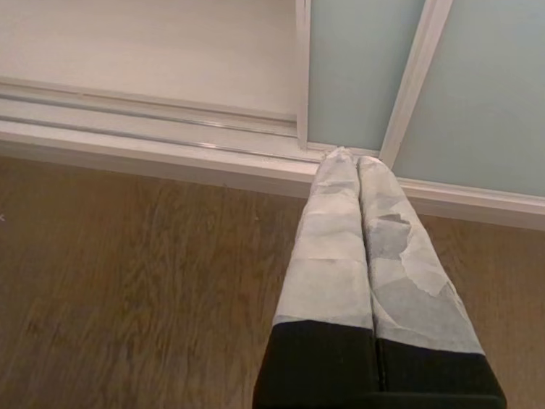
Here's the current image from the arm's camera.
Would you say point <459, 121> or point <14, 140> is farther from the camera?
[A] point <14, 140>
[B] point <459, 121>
A

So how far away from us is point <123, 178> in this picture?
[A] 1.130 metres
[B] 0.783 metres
B

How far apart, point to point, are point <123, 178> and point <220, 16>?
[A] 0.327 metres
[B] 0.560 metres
A

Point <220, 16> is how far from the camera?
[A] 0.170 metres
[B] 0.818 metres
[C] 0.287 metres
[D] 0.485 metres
B

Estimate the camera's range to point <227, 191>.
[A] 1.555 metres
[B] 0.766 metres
B

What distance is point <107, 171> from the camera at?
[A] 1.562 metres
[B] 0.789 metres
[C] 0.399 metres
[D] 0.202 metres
B

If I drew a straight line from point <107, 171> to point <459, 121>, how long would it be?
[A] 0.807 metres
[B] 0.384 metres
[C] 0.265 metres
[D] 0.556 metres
D

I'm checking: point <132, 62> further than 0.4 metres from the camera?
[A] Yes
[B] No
A

